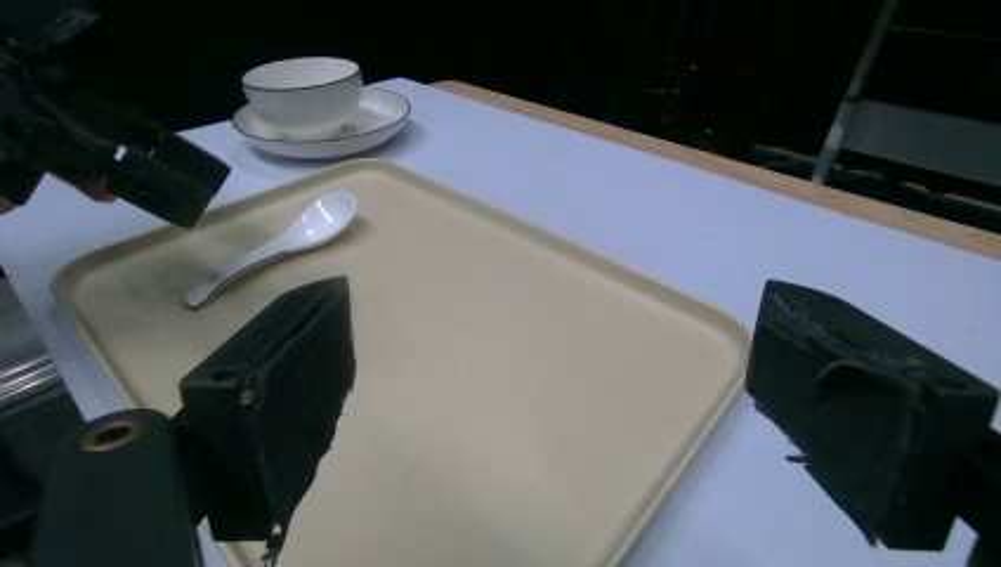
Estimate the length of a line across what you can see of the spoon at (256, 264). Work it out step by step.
True size ~ 13.2 cm
Edge pixels: (191, 308), (354, 200)
Size in the image = sqrt((354 - 191)**2 + (308 - 200)**2) = 196 px
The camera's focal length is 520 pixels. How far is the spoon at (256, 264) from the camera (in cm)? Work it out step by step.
Depth = focal length * true size / size in the image = 520 * 13.2 / 196 = 35.0 cm
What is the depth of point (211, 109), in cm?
101.4
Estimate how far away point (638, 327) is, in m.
0.31
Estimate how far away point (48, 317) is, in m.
0.31
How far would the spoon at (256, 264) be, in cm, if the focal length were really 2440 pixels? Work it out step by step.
Depth = focal length * true size / size in the image = 2440 * 13.2 / 196 = 164.3 cm
